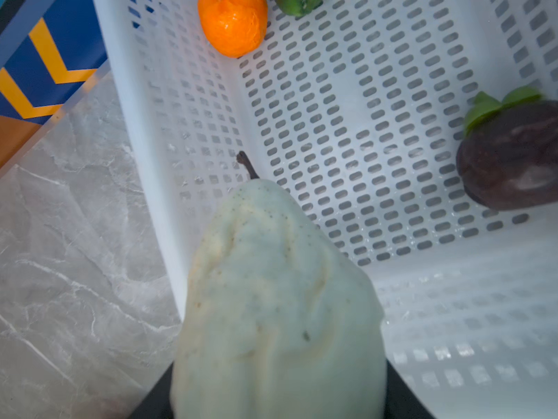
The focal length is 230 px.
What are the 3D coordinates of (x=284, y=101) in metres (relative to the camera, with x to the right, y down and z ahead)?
(0.005, -0.093, 0.213)

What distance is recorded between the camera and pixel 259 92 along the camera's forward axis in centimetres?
22.0

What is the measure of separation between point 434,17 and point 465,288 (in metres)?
0.18

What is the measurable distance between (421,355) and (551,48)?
17.9cm

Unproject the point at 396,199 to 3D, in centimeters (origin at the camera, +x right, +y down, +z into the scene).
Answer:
(9.5, -0.8, 18.9)

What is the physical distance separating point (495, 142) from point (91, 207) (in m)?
0.41

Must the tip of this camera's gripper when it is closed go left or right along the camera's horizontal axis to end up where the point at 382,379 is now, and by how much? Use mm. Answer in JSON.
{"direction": "right", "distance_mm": 27}

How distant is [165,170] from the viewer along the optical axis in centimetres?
14.4

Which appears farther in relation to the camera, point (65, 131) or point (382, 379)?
point (65, 131)

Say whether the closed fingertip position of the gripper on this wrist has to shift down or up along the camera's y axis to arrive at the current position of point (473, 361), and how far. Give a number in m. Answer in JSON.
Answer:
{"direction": "down", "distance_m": 0.019}

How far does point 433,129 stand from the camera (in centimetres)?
17.8

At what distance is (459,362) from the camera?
114mm

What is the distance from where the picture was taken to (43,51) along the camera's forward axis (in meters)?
0.28

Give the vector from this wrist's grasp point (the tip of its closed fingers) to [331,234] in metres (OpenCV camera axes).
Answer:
(0.046, -0.028, 0.111)

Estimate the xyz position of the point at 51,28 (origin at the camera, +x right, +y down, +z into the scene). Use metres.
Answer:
(-0.256, -0.191, 0.261)

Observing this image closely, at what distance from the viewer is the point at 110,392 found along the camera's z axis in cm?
31.8

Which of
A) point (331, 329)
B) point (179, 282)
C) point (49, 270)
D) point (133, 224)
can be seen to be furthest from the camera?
point (49, 270)

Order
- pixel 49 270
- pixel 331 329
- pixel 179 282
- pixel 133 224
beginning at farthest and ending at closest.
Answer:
pixel 49 270, pixel 133 224, pixel 179 282, pixel 331 329

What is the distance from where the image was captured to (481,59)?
0.17 m

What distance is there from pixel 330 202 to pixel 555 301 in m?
0.14

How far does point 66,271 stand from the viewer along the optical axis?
0.33 meters

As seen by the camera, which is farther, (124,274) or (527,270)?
(124,274)

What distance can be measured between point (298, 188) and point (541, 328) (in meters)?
0.17

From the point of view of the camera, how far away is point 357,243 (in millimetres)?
200

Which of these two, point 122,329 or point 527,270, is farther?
point 122,329

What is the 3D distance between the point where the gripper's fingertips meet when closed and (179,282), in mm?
72

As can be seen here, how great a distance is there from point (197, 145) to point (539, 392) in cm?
21.0
